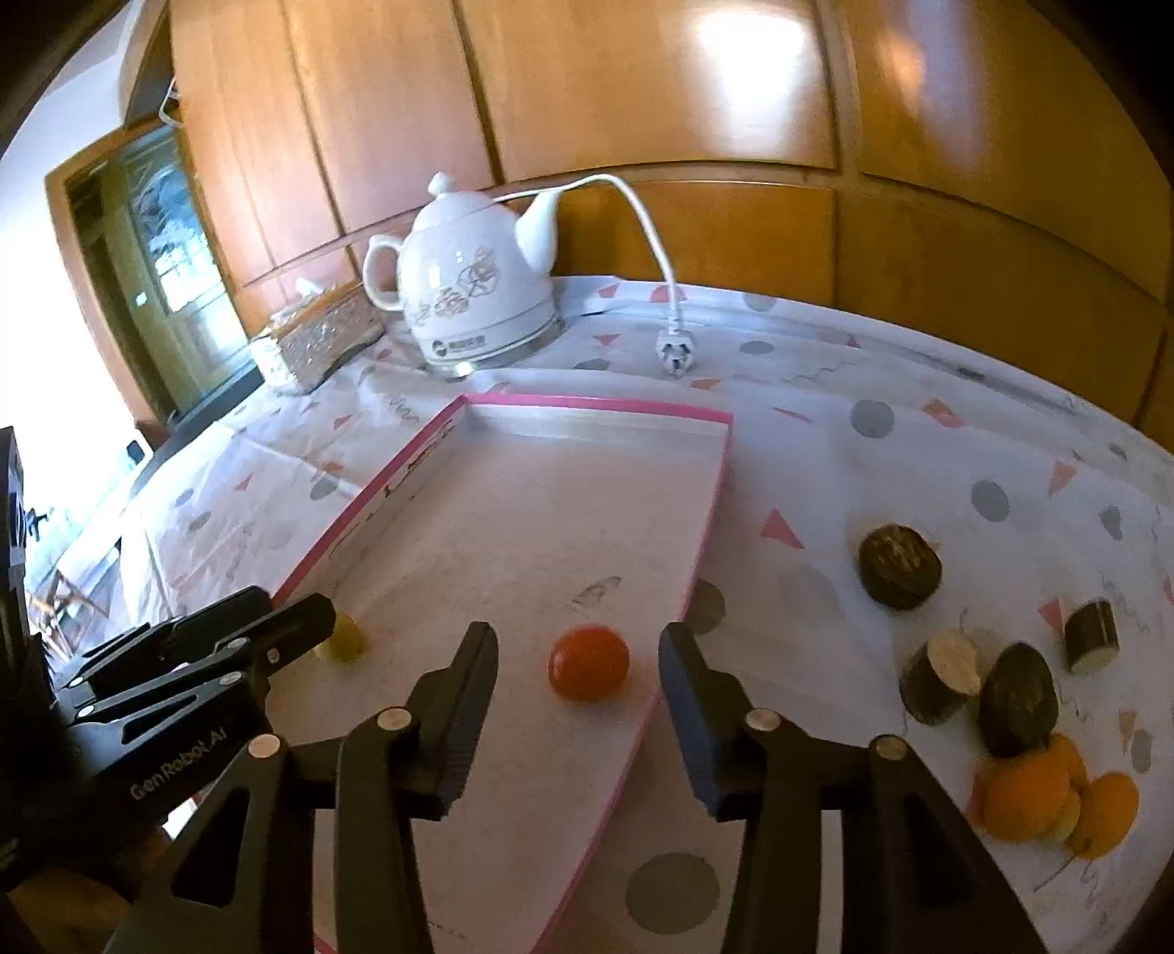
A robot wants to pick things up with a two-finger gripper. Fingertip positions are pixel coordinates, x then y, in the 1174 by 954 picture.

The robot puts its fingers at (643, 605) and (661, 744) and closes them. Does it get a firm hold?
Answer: No

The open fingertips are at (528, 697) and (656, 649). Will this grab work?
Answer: Yes

